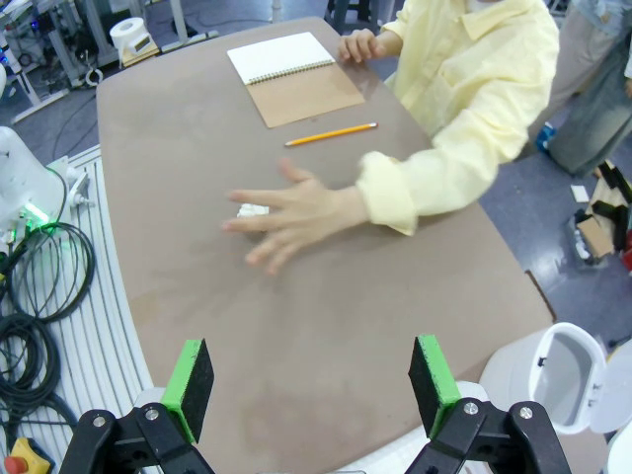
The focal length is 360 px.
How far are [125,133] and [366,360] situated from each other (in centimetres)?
60.2

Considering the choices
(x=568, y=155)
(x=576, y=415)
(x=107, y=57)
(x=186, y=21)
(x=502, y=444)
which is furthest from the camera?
(x=186, y=21)

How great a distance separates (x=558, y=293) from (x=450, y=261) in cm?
142.3

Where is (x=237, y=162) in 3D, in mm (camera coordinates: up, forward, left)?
(145, 594, 134)

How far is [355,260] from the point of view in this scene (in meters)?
0.529

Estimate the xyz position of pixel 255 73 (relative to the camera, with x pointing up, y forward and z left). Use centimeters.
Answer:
(36.7, 69.4, 12.8)

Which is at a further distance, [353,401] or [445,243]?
[445,243]

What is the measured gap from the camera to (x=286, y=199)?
1.453 feet

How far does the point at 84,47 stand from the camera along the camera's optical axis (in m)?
1.739

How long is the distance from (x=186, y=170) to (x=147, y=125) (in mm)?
157

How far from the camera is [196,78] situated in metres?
0.689

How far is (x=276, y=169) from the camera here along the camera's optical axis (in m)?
0.590

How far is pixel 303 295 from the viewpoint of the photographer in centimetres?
50.1

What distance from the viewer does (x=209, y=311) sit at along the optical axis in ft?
1.584

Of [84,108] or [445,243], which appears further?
[84,108]

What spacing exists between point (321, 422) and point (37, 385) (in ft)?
1.898

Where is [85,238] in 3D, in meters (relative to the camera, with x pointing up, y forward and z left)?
(0.018, 0.651, 0.486)

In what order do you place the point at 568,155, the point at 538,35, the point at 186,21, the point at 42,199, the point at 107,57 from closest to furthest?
1. the point at 538,35
2. the point at 42,199
3. the point at 568,155
4. the point at 107,57
5. the point at 186,21

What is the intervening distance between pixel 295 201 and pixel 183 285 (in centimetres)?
20.9

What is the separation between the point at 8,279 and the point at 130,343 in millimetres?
350

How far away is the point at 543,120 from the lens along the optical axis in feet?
5.554

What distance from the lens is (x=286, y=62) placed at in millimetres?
713

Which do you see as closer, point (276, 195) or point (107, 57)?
point (276, 195)
